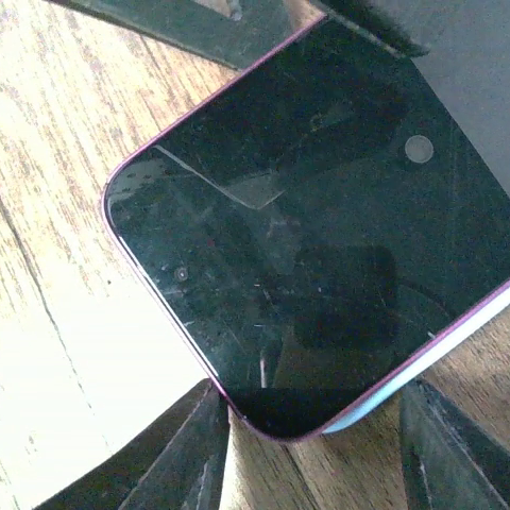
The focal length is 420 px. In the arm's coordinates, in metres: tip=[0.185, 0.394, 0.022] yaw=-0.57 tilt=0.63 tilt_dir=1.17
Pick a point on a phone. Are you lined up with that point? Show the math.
Phone: at (359, 201)
Spot straight below the gripper: (313, 404)
Gap right in the image ≈ 0.012 m
Gap up in the image ≈ 0.043 m
Image right, in the arm's axes = (cos(yaw), sin(yaw)) = (cos(-0.57), sin(-0.57)) = (0.842, -0.540)
Image up, in the arm's axes = (-sin(yaw), cos(yaw)) = (0.540, 0.842)
Move = gap right * image right + gap up * image up = 0.012 * (0.842, -0.540) + 0.043 * (0.540, 0.842) = (0.033, 0.030) m
Goal = tip + move = (0.185, 0.394) + (0.033, 0.030) = (0.218, 0.424) m
Length of the move = sqrt(0.033^2 + 0.030^2) = 0.045 m
Lined up (within 0.02 m)? 0.045 >= 0.02, so no
